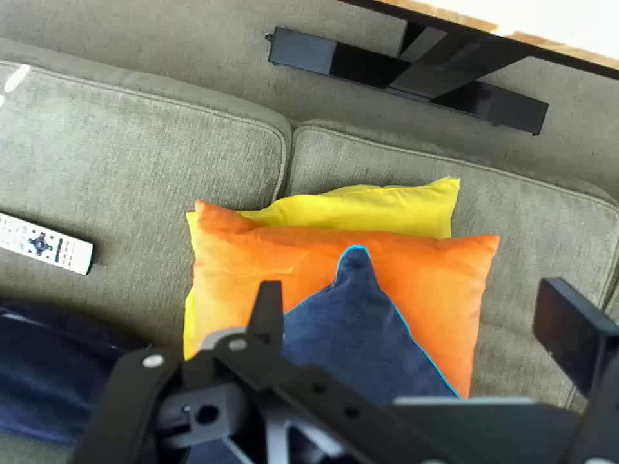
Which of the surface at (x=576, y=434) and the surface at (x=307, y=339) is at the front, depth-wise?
the surface at (x=576, y=434)
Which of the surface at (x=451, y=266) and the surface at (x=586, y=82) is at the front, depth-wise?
the surface at (x=451, y=266)
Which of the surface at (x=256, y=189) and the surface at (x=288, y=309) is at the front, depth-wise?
the surface at (x=288, y=309)
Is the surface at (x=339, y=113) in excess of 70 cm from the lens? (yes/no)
yes
